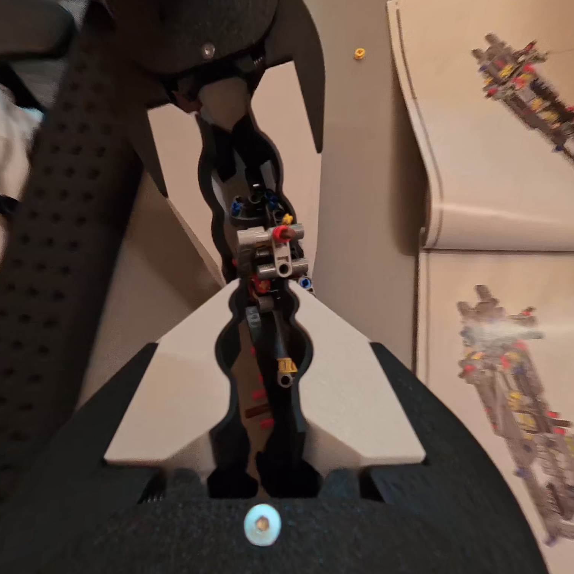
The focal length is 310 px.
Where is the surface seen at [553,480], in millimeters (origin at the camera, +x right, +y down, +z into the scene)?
(160, 118, 186)

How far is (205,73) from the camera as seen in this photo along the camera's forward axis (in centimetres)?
15.4

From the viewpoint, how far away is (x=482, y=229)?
0.693 feet

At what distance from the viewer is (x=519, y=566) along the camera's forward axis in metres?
0.047

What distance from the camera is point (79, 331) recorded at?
22.7cm

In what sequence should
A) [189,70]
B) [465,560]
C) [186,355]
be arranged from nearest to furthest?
1. [465,560]
2. [186,355]
3. [189,70]

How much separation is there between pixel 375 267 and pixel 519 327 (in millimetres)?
100

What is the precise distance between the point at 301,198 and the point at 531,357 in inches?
7.14

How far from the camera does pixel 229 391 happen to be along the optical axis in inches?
2.97

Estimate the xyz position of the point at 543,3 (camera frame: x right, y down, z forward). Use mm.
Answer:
(200, -221, 279)

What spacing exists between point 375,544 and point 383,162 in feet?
0.851

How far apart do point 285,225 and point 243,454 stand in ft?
0.530

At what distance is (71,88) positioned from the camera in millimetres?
284

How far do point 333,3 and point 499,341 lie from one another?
322 mm

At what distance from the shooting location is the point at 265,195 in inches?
6.86

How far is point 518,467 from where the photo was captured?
0.189 m

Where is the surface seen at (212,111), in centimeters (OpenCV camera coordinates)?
(-4.2, -9.5, 17.5)

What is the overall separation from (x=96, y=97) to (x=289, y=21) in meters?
0.223

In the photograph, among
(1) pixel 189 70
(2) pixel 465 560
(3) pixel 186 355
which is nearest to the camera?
(2) pixel 465 560

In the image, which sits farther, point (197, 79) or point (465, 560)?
point (197, 79)

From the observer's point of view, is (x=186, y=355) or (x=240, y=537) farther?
(x=186, y=355)

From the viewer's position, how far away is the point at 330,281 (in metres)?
0.235

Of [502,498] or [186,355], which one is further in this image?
[186,355]
